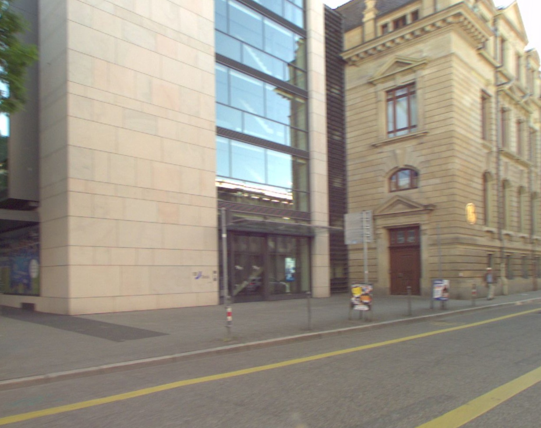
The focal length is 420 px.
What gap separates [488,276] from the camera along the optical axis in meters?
25.1

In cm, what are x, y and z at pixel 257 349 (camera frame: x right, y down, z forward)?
(-31, 289, 901)

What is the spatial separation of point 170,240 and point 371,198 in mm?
14902

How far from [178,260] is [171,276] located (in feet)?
2.45

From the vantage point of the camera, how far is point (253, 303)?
18.6 metres

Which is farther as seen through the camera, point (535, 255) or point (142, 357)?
point (535, 255)

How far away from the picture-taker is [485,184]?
91.7 ft

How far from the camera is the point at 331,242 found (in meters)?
26.9

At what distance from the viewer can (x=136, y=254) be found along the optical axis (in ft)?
50.9

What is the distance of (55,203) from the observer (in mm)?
14399

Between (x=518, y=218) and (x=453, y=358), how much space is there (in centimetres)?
2815

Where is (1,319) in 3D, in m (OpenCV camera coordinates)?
(-8.61, 3.24, 12.09)

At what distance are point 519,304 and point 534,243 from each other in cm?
1446

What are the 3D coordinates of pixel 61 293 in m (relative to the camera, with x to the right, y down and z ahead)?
(-7.35, 2.70, 13.74)

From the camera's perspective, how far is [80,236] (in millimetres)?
13908

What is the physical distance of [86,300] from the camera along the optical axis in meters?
13.7

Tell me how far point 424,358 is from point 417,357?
116mm

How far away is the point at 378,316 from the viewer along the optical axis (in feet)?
47.9

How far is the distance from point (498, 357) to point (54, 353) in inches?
317

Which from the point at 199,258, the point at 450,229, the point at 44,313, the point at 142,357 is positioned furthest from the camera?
the point at 450,229

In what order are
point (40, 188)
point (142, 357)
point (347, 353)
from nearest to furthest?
1. point (142, 357)
2. point (347, 353)
3. point (40, 188)

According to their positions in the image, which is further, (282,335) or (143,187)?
(143,187)

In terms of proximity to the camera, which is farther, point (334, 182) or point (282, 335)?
point (334, 182)
